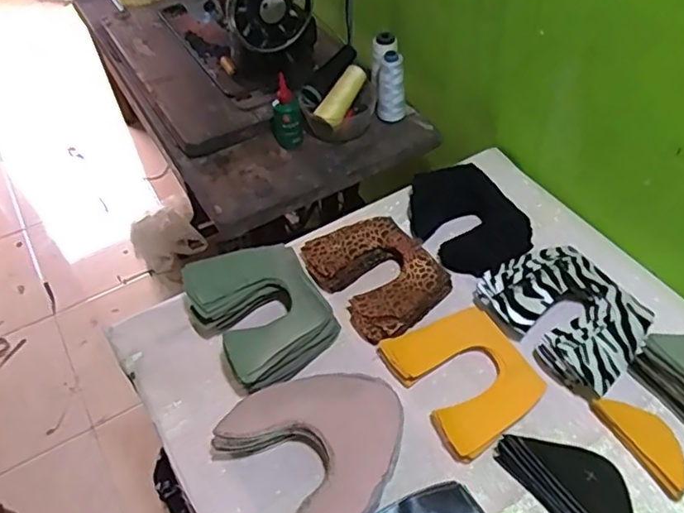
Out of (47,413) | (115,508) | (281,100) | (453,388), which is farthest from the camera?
(47,413)

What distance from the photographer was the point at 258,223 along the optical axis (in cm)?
89.9

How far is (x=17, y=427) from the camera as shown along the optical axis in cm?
152.8

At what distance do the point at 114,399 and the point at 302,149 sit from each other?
3.101 feet

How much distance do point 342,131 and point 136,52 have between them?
491mm

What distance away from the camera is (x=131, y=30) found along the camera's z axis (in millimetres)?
1274

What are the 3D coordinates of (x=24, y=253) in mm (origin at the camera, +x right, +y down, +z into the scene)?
(-1073, -10, 2070)

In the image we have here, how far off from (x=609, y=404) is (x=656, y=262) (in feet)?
0.812

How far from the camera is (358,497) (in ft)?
1.810

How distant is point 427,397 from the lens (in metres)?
0.677

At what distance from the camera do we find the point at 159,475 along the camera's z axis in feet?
4.379

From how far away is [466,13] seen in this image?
0.902 meters

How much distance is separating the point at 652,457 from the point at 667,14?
44.6cm

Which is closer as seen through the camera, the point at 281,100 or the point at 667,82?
the point at 667,82

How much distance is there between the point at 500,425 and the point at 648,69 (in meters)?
0.411

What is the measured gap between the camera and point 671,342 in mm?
621

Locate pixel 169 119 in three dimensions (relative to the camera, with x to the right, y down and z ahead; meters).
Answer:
(-0.289, -0.229, 1.023)

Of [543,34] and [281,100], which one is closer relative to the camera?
[543,34]

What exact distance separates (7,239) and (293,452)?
5.878 feet

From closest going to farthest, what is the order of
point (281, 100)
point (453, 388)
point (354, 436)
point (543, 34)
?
point (354, 436) → point (453, 388) → point (543, 34) → point (281, 100)

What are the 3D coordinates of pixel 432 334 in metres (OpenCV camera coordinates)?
(0.105, 0.091, 0.702)

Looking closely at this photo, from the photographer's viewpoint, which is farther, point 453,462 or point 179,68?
point 179,68

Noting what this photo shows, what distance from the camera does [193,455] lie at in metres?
0.642
